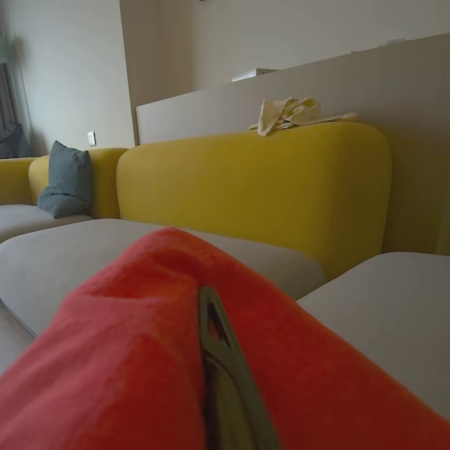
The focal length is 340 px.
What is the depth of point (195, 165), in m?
1.142
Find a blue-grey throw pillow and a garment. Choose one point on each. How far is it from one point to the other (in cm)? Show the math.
Blue-grey throw pillow: at (65, 199), depth: about 153.2 cm
Garment: at (288, 113), depth: about 94.4 cm
Difference across the image: about 85.9 cm
Depth difference = 153.2 - 94.4 = 58.8 cm
Straight-line distance = sqrt(difference across the image^2 + depth difference^2) = sqrt(85.9^2 + 58.8^2) = 104.1 cm
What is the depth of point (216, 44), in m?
1.571
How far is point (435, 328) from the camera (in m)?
0.471
